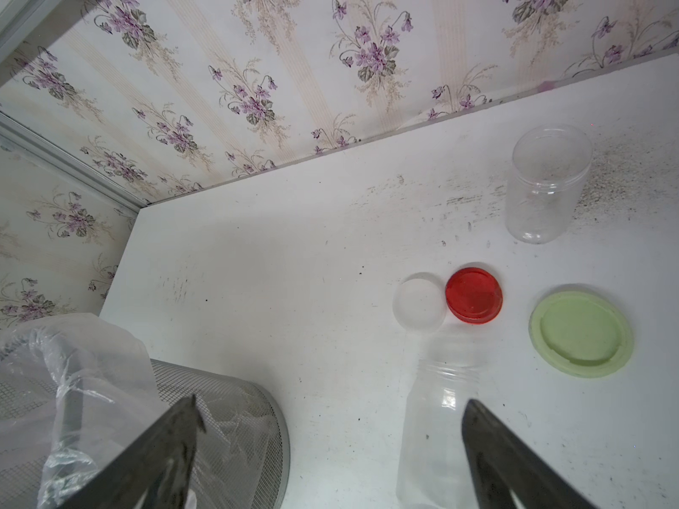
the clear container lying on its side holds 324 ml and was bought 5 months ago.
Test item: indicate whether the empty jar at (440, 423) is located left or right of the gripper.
right
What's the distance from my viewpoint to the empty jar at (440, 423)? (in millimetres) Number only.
319
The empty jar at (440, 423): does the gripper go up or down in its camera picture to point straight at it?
down
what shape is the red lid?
round, like a disc
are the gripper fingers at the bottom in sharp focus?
no, the dark fingers at the bottom look blurry.
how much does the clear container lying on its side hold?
324 ml
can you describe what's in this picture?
a white surface with clear plastic containers, a few round lids and a mesh bin lined with a clear bag, next to walls with purple floral wallpaper.
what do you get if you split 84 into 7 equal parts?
each part comes to 12.
